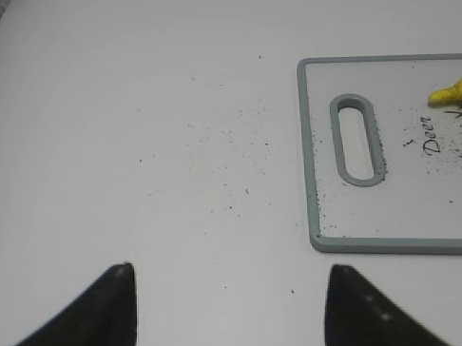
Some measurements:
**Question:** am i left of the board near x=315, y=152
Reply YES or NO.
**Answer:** YES

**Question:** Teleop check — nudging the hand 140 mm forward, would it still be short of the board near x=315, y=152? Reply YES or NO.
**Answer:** YES

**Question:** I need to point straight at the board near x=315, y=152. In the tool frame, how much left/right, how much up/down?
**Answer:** 80 mm right / 55 mm down

